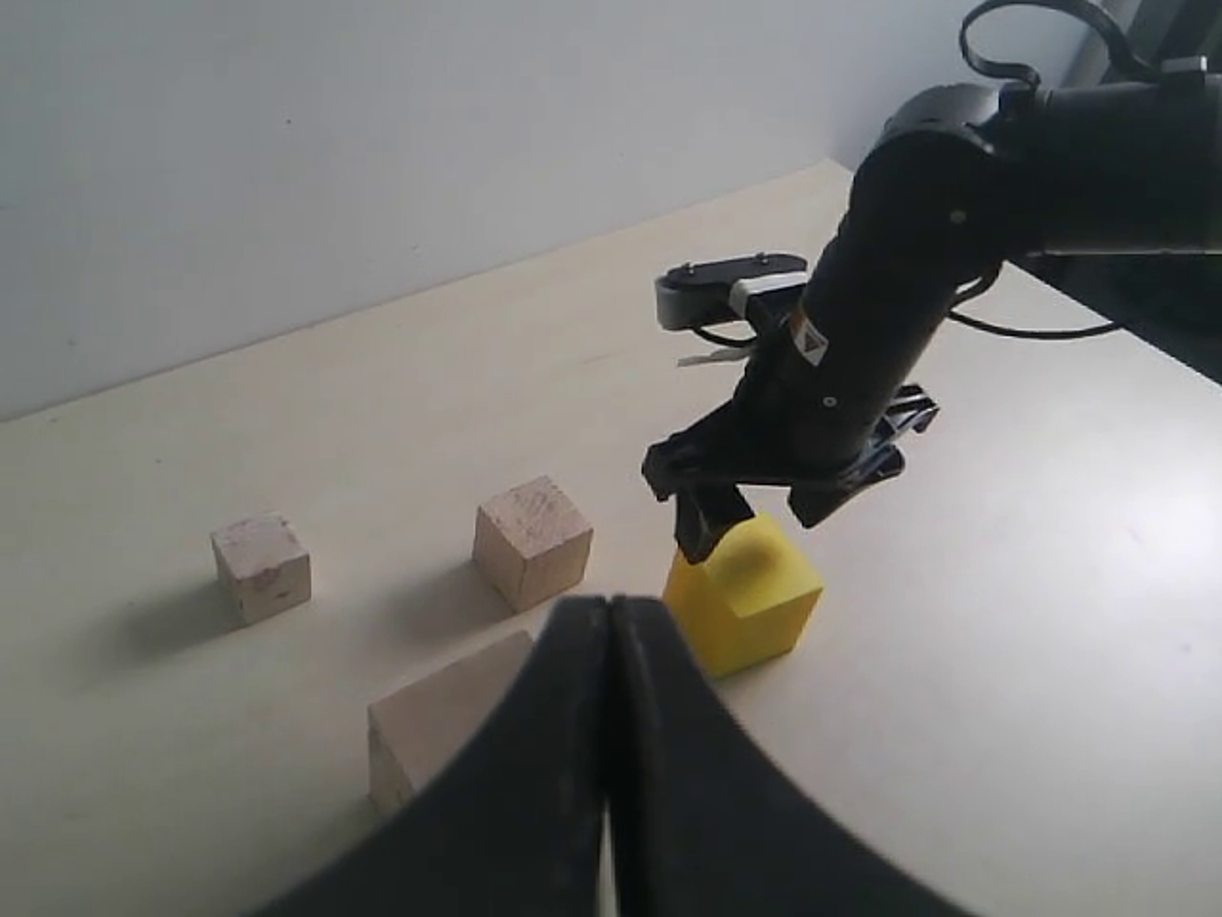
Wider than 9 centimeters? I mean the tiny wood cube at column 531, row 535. no
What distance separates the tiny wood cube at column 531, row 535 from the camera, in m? 0.533 meters
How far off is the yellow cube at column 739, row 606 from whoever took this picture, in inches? 19.9 inches
